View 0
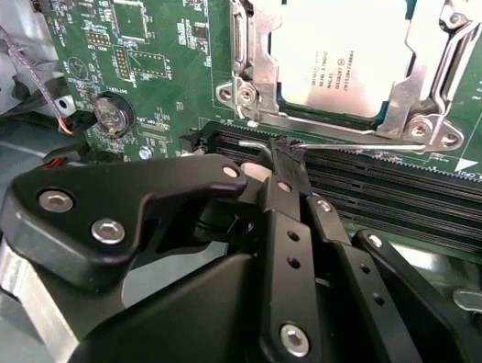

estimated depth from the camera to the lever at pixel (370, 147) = 0.148 m
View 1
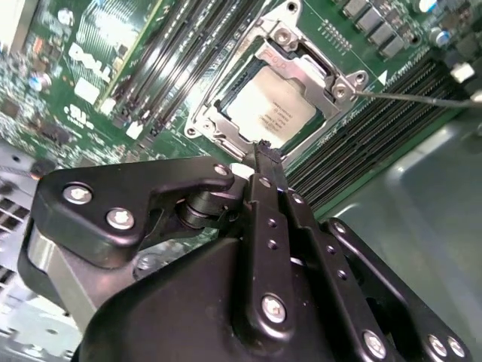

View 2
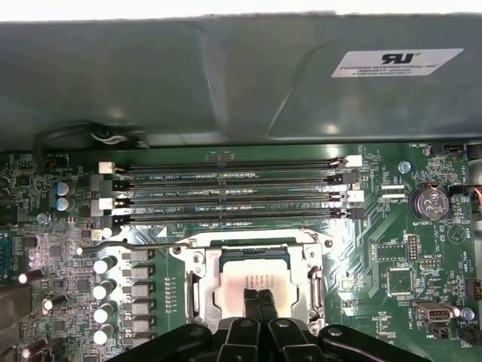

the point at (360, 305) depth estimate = 0.186 m
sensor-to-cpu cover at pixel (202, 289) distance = 0.176 m
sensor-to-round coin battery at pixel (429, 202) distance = 0.185 m
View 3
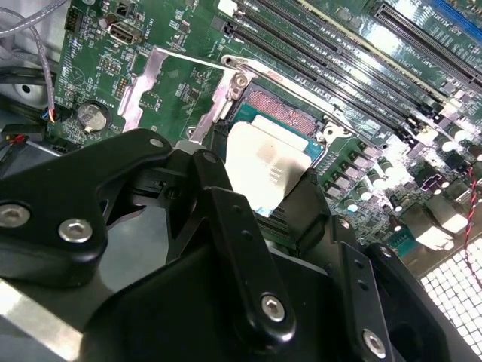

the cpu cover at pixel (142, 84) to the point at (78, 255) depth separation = 0.089 m
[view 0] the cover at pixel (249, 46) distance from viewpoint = 0.139 m
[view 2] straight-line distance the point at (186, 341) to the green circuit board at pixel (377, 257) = 0.138 m
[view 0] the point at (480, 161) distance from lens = 0.136 m
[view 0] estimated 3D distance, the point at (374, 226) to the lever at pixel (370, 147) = 0.046 m
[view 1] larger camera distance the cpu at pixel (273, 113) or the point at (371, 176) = the point at (371, 176)
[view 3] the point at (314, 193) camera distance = 0.137 m
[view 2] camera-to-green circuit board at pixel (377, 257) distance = 0.188 m
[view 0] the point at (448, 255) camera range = 0.176 m
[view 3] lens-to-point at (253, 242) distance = 0.077 m
